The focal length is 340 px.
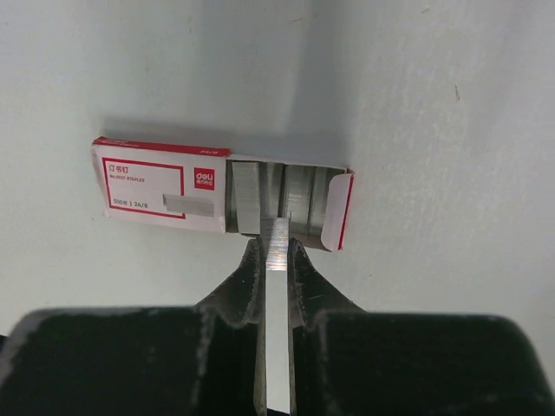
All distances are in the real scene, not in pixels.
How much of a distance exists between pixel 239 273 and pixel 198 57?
0.322 ft

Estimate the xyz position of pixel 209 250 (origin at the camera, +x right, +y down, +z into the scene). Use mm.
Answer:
(-39, 22, 184)

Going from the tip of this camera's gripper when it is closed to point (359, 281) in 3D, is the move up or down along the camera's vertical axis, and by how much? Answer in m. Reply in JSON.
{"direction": "down", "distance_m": 0.020}

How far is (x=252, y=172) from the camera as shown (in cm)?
15.3

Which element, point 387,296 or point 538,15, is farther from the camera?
point 387,296

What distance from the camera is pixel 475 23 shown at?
12.1 centimetres

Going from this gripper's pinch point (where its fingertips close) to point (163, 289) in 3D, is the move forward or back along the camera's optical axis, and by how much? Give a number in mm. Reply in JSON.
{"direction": "forward", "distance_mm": 52}

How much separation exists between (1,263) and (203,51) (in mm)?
201

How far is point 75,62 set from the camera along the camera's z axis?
159mm

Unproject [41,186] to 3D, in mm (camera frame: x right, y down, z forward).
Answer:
(-137, -13, 191)

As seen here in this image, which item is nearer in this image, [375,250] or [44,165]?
[375,250]

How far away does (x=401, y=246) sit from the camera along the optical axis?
0.525ft

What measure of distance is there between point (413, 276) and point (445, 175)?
0.170 ft

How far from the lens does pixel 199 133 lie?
0.522ft

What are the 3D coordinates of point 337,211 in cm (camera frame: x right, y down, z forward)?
(2.5, 0.1, 14.9)

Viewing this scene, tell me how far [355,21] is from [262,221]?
0.289 ft

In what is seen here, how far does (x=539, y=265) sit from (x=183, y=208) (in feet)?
0.540

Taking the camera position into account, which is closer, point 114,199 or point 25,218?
point 114,199

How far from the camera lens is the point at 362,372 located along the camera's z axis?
0.099 feet

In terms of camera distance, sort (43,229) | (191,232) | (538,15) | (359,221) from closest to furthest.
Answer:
(538,15) < (359,221) < (191,232) < (43,229)

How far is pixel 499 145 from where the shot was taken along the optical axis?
0.134 metres

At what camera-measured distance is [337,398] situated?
0.094 feet

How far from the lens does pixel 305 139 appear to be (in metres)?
0.150

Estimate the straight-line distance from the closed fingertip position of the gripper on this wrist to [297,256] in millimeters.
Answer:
30

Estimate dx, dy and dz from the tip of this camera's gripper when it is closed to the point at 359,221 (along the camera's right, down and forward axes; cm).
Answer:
(3.8, -1.1, 1.0)

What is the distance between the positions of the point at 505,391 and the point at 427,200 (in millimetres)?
130

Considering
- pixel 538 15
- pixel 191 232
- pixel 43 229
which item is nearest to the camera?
pixel 538 15
